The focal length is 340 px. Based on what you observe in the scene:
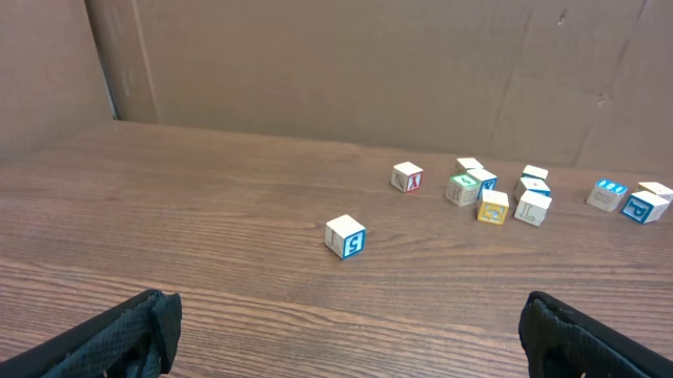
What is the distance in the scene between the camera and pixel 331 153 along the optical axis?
581 mm

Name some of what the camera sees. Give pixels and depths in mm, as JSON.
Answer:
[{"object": "brown cardboard wall", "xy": [317, 74], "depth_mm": 584}]

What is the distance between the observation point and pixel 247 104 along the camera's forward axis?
25.18 inches

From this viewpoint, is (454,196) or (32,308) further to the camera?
(454,196)

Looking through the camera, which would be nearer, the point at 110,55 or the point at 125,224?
the point at 125,224

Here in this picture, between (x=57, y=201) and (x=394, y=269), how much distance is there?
425 millimetres

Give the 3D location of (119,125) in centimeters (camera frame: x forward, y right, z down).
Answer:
(65.6, -42.3, -12.5)

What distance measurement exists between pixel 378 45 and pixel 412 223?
0.30 m

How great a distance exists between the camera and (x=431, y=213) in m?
0.44

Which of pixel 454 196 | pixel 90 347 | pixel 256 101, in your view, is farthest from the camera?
pixel 256 101

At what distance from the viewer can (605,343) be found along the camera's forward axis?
6.5 centimetres

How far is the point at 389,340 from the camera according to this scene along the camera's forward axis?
0.28 m

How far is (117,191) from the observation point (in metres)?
0.45

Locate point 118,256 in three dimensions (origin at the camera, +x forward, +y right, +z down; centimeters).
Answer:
(34.5, -22.3, 6.8)

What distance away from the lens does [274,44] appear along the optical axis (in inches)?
22.62

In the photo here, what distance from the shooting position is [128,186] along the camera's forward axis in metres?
0.46

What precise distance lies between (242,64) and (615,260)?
608 mm

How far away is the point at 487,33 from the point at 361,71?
0.650ft
